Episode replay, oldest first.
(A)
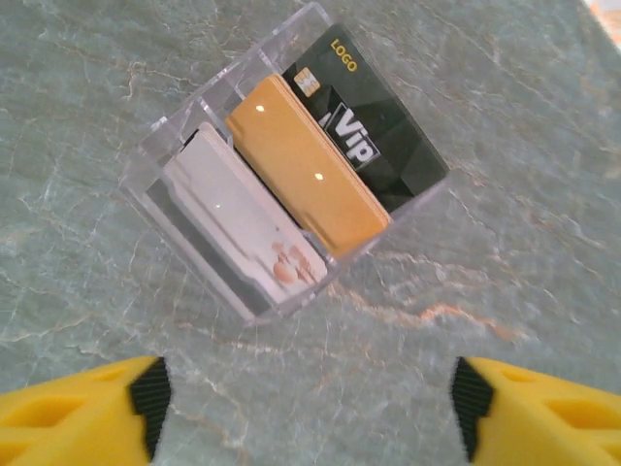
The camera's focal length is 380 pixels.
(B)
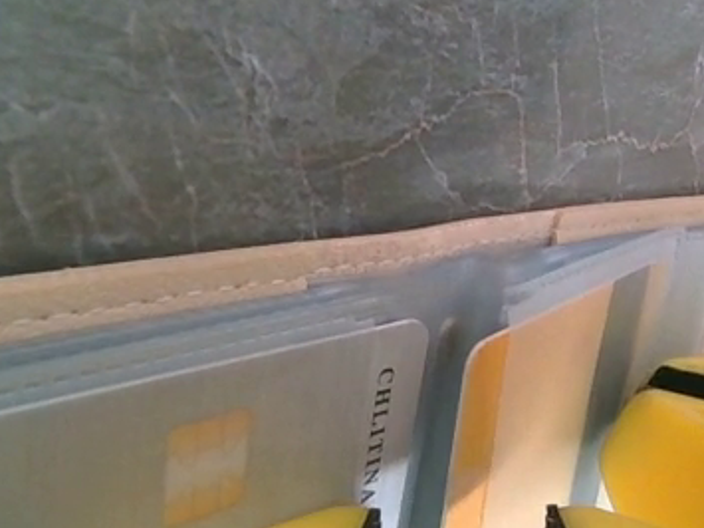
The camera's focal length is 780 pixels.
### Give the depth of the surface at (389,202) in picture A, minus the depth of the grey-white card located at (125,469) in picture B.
10.9 cm.

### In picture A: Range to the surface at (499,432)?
7.6 cm.

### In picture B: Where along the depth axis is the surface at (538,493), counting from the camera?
12.6 cm.

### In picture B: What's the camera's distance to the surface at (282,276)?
8.5 cm.

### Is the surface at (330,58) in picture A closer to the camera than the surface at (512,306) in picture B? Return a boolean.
False

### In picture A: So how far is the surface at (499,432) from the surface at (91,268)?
19.0 cm.

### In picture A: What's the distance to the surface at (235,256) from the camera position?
17.9 cm.

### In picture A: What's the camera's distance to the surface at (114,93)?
20.0 cm.

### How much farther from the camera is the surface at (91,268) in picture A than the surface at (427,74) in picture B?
10.4 cm.

